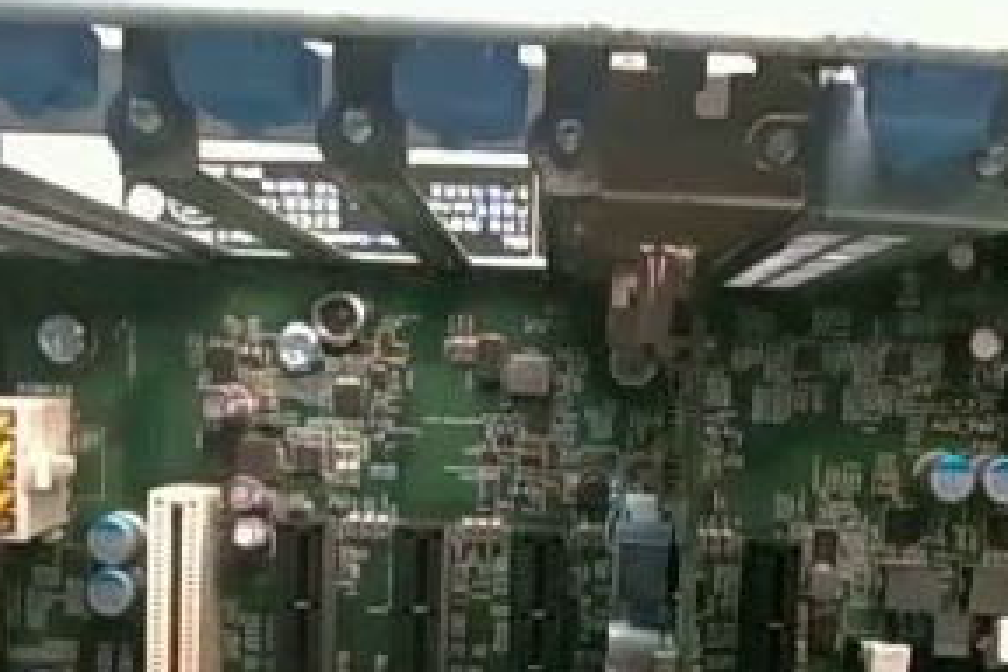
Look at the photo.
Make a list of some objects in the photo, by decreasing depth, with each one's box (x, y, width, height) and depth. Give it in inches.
1. blue capacitor: [84, 567, 56, 53]; 9.4 in
2. blue capacitor: [84, 511, 63, 56]; 9.3 in
3. blue capacitor: [914, 452, 66, 52]; 9.3 in
4. blue plastic clip: [861, 63, 143, 112]; 4.8 in

